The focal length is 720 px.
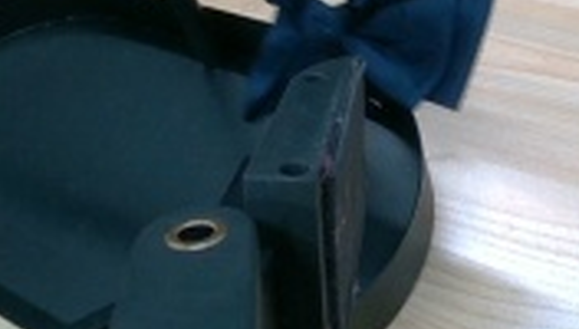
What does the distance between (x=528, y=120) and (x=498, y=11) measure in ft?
0.24

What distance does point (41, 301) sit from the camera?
0.31 meters

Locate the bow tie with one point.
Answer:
(379, 27)

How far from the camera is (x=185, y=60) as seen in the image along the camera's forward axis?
373 mm

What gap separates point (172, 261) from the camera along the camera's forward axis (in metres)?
0.07

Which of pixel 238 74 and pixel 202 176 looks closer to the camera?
pixel 202 176

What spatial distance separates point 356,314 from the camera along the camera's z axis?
0.775 ft

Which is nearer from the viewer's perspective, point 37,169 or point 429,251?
point 429,251

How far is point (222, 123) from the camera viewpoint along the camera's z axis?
0.34 m

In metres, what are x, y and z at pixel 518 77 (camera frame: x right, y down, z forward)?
(0.102, -0.039, 0.308)

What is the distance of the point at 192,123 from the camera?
0.34 meters

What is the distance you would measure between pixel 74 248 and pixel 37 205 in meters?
0.04

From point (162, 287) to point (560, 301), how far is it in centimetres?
20.8

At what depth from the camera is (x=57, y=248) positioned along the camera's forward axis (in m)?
0.32

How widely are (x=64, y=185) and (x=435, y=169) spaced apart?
0.547 ft

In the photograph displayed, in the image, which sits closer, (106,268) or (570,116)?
(570,116)

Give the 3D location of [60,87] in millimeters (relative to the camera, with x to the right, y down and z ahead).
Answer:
(-113, -40, 388)

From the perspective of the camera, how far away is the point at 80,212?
331 millimetres
